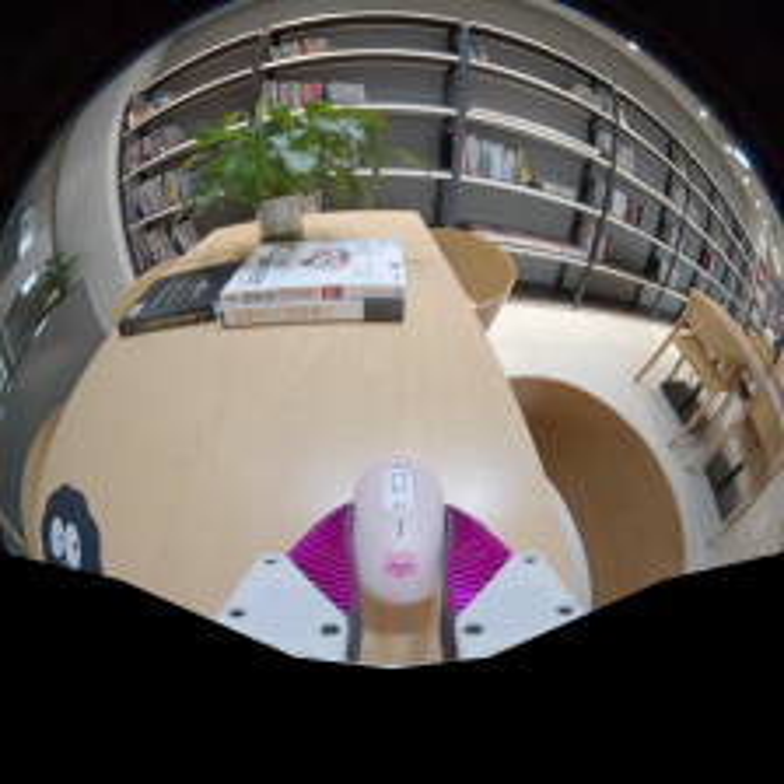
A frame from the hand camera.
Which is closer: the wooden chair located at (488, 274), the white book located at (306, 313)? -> That's the white book.
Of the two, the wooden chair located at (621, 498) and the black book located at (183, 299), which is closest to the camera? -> the wooden chair
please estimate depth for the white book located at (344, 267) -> I'd estimate 16.5 in.
